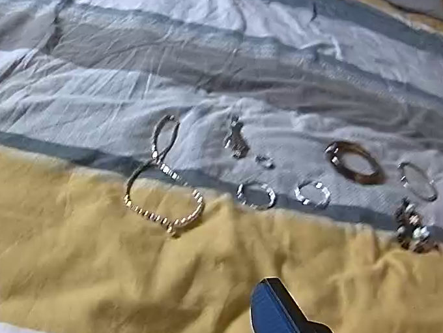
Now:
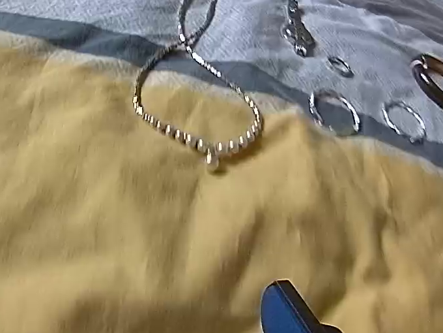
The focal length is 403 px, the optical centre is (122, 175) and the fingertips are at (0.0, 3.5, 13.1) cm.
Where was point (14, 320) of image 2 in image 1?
[66, 315]
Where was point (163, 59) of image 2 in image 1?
[143, 170]
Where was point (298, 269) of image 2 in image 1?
[222, 286]
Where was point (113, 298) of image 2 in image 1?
[118, 300]
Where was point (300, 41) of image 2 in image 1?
[236, 148]
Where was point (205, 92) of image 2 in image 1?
[168, 190]
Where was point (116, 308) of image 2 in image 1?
[120, 306]
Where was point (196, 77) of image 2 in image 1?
[163, 181]
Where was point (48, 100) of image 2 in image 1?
[74, 199]
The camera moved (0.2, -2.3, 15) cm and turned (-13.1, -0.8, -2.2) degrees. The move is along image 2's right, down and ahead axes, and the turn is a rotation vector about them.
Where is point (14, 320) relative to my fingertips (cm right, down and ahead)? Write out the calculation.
Same point in image 1: (66, 315)
Lens distortion: large, but it mostly cancels out here
Without the rotation = (66, 315) rotated by (13.1, 0.8, 2.2) degrees = (71, 216)
Parallax in y = 216 - 320 = -104 px
Pixels from centre = 216 - 175 = 41 px
Depth = (focal length * move down - pixels from centre * move ahead) / parallax = (403 * (-2.3) - 41 * 15) / (-104) = (-926.9 - 615) / (-104) = -1541.9 / (-104) = 14.8 cm
Right of the camera: about -4.3 cm
Down from the camera: about 5.7 cm
Offset = (right, down, depth) - fingertips = (-4.3, 5.7, 14.8) - (0.0, 3.5, 13.1) = (-4.3, 2.2, 1.7) cm
Between the fingers? no
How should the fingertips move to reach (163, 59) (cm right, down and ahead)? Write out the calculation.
Same point in image 1: (143, 170)
Lens distortion: too large to triangulate
Depth: about 24.1 cm
Right of the camera: about 2.5 cm
Down from the camera: about -7.1 cm
Offset = (right, down, depth) - fingertips = (2.5, -7.1, 24.1) - (0.0, 3.5, 13.1) = (2.5, -10.6, 11.0) cm
Between the fingers? no
